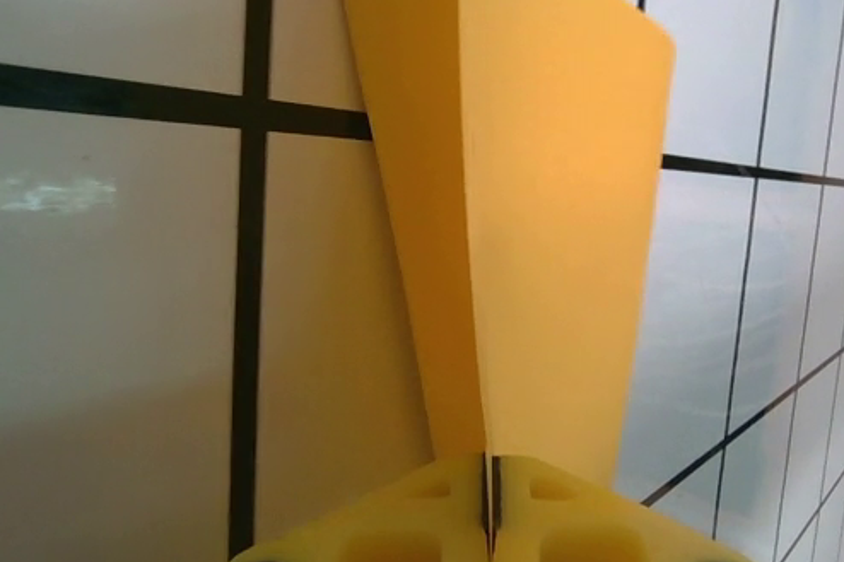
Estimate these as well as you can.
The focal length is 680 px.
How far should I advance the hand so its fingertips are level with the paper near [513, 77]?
approx. 2 inches
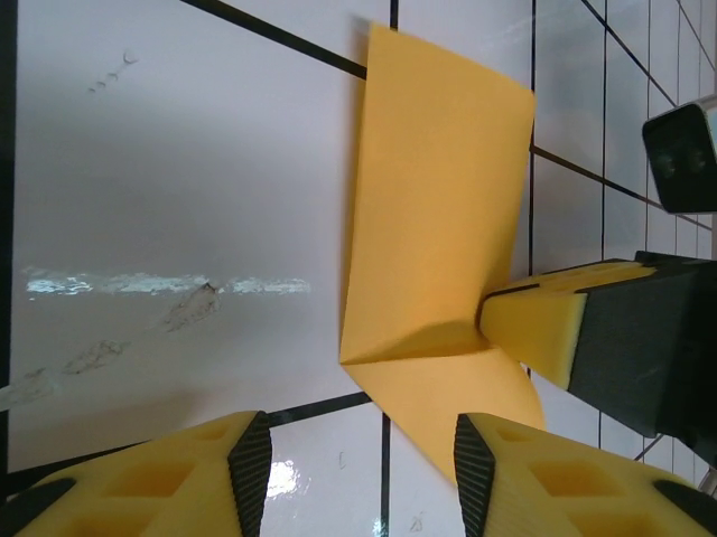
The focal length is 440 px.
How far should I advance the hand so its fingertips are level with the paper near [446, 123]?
approx. 4 inches
